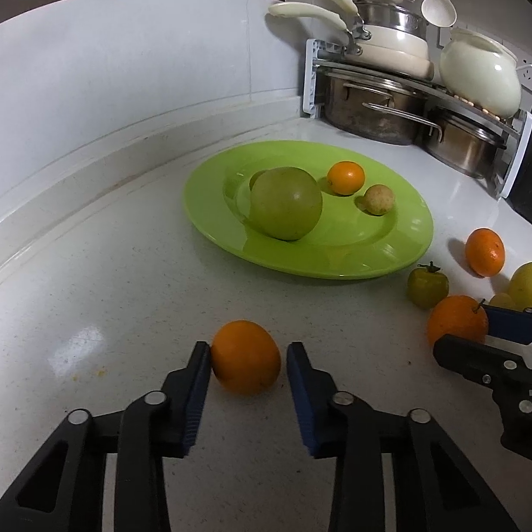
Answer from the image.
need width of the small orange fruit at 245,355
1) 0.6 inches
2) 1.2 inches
2
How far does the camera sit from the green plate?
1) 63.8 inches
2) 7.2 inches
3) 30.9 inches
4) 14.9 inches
2
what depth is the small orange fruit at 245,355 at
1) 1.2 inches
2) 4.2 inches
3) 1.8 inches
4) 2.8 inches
2
